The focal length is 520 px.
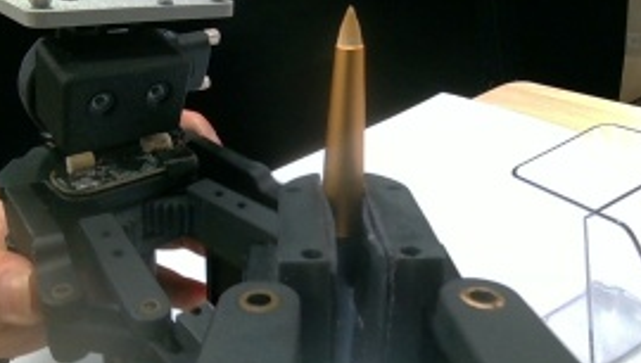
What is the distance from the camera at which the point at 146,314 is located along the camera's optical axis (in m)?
0.119

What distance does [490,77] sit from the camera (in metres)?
1.393

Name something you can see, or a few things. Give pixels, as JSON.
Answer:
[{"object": "pen", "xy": [343, 105]}]

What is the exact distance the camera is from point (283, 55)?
1109mm

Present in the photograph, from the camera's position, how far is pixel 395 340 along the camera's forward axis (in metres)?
0.079

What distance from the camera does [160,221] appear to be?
0.574 feet

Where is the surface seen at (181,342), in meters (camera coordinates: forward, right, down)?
(0.116, -0.032, 0.037)

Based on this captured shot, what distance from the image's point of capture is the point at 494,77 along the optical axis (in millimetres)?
1381

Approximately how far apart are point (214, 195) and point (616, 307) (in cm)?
16.8

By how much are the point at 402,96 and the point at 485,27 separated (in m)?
0.279

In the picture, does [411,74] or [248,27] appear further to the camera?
[411,74]

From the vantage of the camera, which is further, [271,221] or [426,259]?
[271,221]

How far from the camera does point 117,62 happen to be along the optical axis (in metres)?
0.164

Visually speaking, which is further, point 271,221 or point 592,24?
point 592,24

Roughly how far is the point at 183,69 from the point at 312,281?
0.129 metres

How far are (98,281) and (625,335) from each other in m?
0.206

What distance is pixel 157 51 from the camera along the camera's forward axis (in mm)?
175

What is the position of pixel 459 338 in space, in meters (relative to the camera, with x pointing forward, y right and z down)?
(0.063, 0.017, 0.019)
